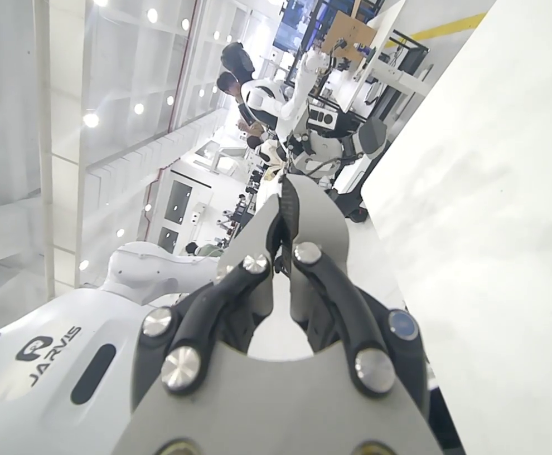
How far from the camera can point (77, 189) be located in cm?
362.2

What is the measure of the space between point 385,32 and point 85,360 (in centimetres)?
165.8

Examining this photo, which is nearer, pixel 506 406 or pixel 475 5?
pixel 506 406

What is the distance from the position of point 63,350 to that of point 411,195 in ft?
1.88

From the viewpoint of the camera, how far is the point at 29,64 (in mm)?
2644

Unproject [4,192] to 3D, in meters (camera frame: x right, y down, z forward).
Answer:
(-3.317, -0.452, 3.169)

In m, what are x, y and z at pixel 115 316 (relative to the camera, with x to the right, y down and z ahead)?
(-0.244, 0.133, 0.414)

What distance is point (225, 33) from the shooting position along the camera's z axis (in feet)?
16.43

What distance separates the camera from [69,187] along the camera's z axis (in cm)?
361.9

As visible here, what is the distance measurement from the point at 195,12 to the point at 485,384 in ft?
20.14

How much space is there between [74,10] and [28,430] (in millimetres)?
3670

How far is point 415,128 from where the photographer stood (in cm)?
51.2

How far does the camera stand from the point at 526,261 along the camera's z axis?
0.24 m

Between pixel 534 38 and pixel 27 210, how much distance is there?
15.947 feet

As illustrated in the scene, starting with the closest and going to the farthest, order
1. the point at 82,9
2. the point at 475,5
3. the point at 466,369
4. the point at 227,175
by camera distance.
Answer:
the point at 466,369, the point at 475,5, the point at 82,9, the point at 227,175

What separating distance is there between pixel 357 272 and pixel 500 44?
1668 mm

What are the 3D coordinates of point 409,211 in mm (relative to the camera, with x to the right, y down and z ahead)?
(247, -33, 444)

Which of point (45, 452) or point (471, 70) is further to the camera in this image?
point (471, 70)

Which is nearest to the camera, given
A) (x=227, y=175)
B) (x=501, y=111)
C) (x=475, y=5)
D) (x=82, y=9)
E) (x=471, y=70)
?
(x=501, y=111)

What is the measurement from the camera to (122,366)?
37.6 cm

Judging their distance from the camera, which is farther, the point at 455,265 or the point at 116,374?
the point at 116,374

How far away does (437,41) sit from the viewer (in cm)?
166.1

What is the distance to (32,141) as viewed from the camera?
3.15 meters
